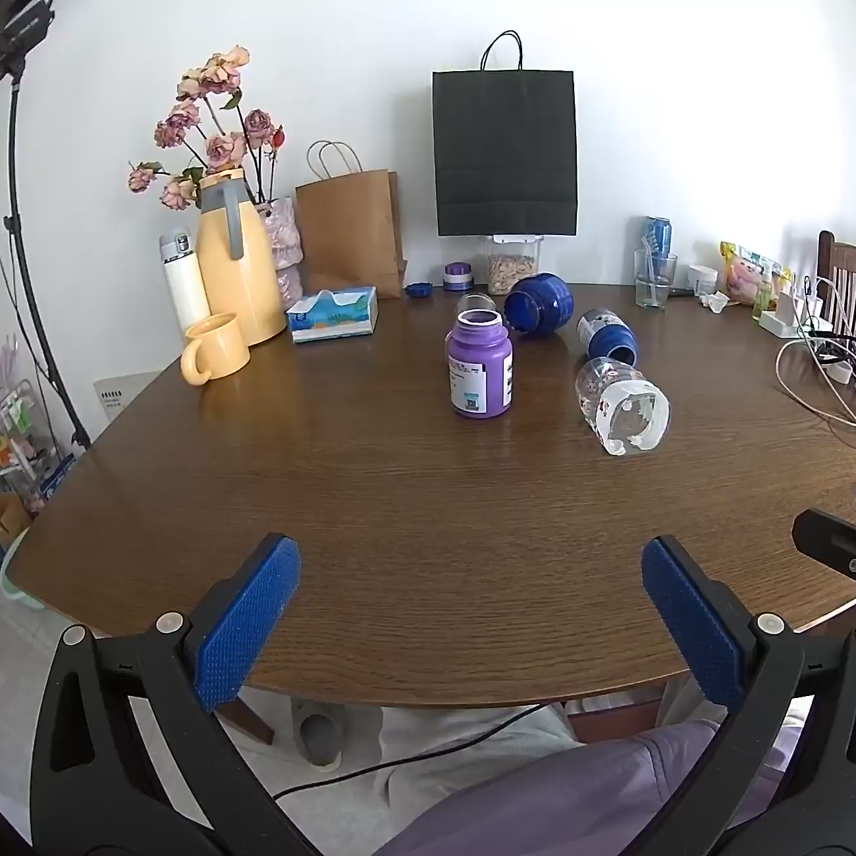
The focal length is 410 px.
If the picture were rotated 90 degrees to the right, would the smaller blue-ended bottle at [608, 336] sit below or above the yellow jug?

below

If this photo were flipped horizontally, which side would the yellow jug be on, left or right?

right

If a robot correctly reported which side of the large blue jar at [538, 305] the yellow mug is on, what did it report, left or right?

left

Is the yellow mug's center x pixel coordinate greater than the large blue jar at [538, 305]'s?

no

